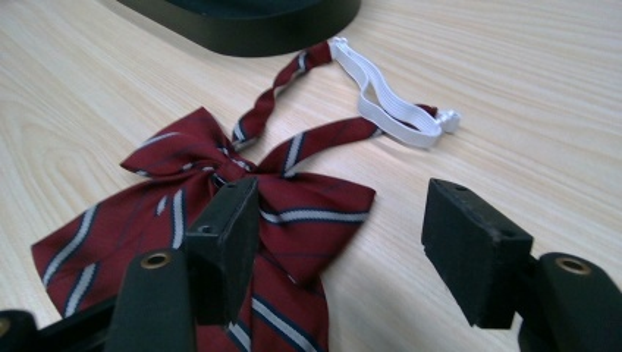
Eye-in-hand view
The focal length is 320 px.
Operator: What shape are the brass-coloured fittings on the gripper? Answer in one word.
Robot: Round
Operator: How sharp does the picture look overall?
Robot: The picture looks slightly soft and grainy, though the main items are still easy to make out.
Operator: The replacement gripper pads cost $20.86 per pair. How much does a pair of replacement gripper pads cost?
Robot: $20.86 per pair
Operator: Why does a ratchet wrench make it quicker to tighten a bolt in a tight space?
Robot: It turns the bolt in one direction and slips freely in the other, so you don't have to lift it off and reposition it.
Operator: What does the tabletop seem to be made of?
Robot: It seems to be made of light wood or a wood-grain laminate.
Operator: How far away from the viewer does the surface at x=292, y=207 sit?
Robot: 0.140m
Operator: Tell me the distance from the viewpoint to the white elastic strap at x=393, y=101.
Robot: 0.179m
